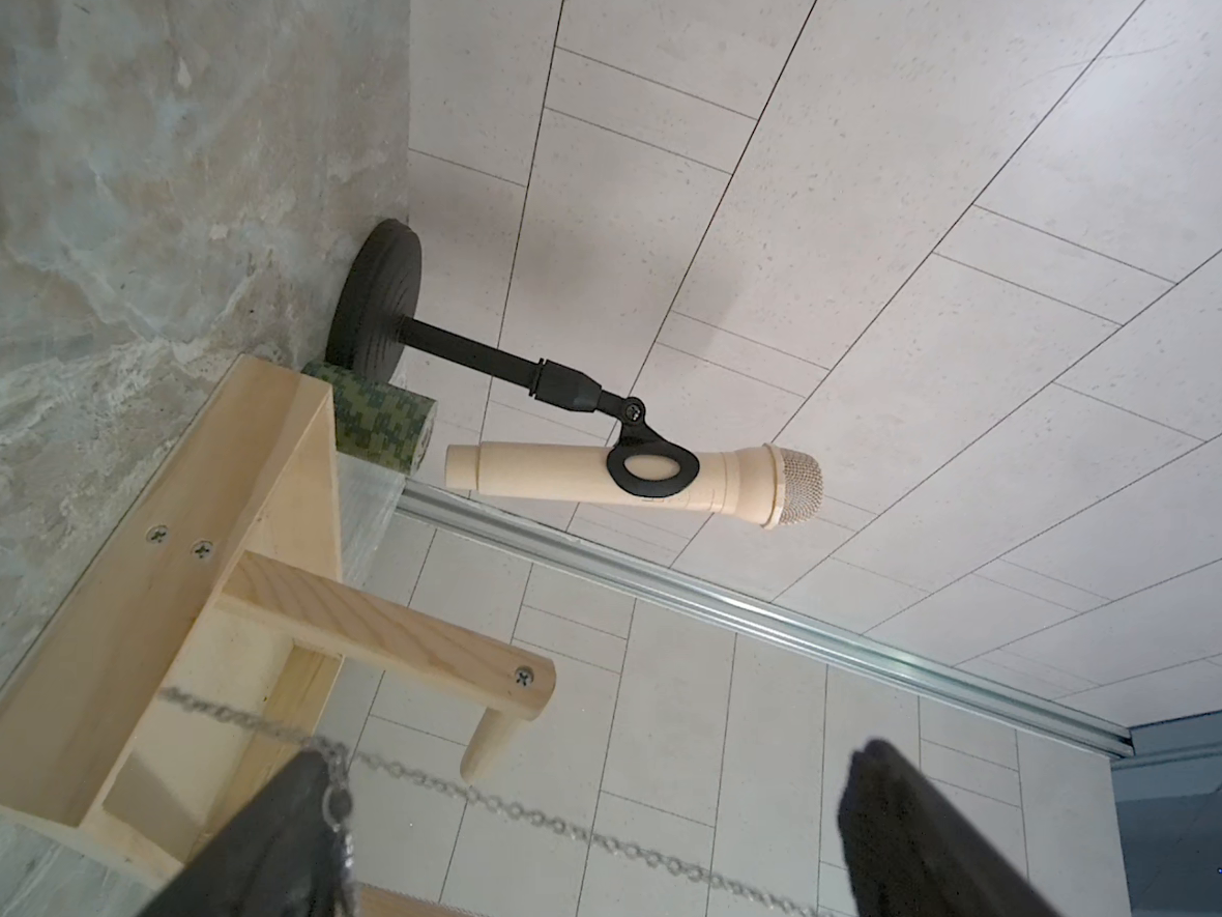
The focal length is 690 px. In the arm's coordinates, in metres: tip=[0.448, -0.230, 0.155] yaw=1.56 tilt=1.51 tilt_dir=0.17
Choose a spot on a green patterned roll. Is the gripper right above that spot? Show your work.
Green patterned roll: at (381, 428)
Where the gripper would land: left of the picture
Offset right in the picture ≈ -0.072 m (measured parallel to the ground, though from here the point appears right of the landing spot)
Offset up in the picture ≈ -0.240 m
Picture right, in the arm's axes = (cos(yaw), sin(yaw)) = (cos(1.56), sin(1.56)) = (0.011, 1.000)
Picture up, in the arm's axes = (-sin(yaw), cos(yaw)) = (-1.000, 0.011)
Move = offset right * picture right + offset up * picture up = -0.072 * (0.011, 1.000) + (-0.240) * (-1.000, 0.011) = (0.239, -0.075) m
New position = tip + move = (0.448, -0.230) + (0.239, -0.075) = (0.687, -0.305) m
Distance to move = sqrt(0.239^2 + (-0.075)^2) = 0.250 m
Lined up (within 0.02 m)? 0.250 >= 0.02, so no
